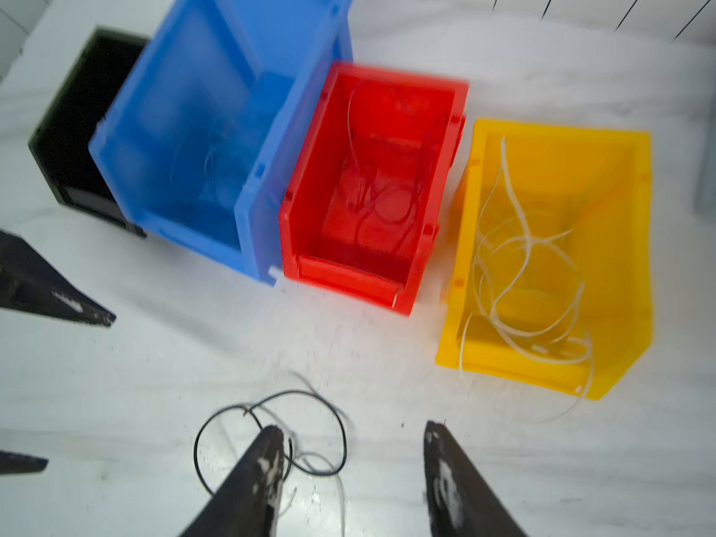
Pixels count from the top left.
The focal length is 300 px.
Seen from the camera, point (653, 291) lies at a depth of 264 millimetres.
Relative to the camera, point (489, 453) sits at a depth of 254 millimetres.
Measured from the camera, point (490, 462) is 252 millimetres away.
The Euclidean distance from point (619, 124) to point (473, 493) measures 373 millimetres.
